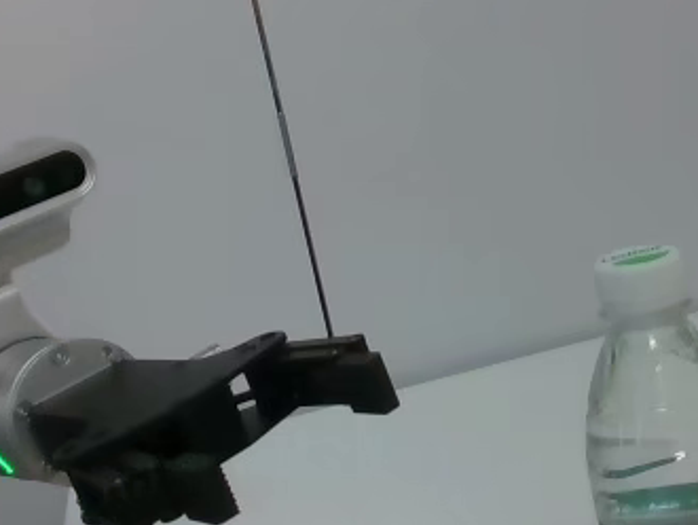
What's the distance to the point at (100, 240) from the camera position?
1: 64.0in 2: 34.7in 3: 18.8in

2: 34.7in

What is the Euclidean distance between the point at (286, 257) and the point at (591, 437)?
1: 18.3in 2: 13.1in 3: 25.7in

1: 18.3in

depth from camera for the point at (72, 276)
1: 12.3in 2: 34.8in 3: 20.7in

2: 34.8in

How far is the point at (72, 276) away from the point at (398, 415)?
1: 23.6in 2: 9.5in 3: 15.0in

2: 9.5in

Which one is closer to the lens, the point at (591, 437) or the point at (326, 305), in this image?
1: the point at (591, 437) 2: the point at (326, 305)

1: the point at (591, 437)

